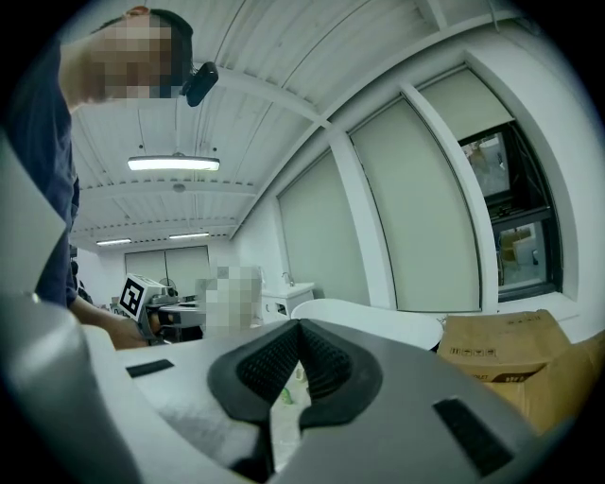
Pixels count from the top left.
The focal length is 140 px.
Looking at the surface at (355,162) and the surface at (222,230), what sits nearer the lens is the surface at (355,162).
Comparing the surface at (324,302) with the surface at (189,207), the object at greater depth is the surface at (189,207).
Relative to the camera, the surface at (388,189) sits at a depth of 1.2 meters.
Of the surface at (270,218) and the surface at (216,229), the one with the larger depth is the surface at (216,229).
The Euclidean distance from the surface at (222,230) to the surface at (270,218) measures 2.8 meters.
